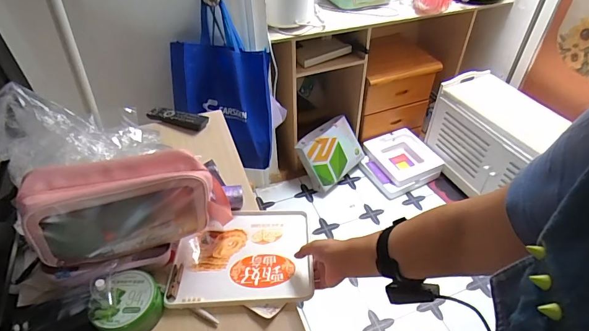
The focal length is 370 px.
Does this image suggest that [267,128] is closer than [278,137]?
Yes

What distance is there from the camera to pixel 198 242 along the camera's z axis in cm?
70.4

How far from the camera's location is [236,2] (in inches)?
47.91

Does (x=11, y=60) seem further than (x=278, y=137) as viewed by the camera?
No

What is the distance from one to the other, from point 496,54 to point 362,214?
0.977 meters

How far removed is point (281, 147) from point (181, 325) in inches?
46.30

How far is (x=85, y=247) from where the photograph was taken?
0.571m

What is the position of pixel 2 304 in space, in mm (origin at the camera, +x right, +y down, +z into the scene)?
(-443, 212, 580)

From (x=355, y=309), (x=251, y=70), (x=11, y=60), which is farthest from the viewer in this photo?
(x=355, y=309)

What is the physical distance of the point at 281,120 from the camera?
1.507 metres

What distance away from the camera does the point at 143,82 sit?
155.5 cm

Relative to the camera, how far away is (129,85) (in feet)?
5.046

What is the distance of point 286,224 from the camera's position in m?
0.743

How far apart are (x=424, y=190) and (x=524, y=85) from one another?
2.251ft

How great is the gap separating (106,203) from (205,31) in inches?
36.30

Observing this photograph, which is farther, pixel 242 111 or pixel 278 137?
pixel 278 137

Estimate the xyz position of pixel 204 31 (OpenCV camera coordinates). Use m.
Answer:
(-0.317, -0.475, 1.310)

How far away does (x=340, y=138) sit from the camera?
1.694 metres

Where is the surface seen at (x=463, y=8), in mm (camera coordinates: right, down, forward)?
(704, -652, 1490)

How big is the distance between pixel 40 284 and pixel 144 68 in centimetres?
110.6

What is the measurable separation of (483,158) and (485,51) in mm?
536

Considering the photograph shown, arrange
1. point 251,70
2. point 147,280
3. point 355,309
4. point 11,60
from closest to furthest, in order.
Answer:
1. point 147,280
2. point 11,60
3. point 251,70
4. point 355,309

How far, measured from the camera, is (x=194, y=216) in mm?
635
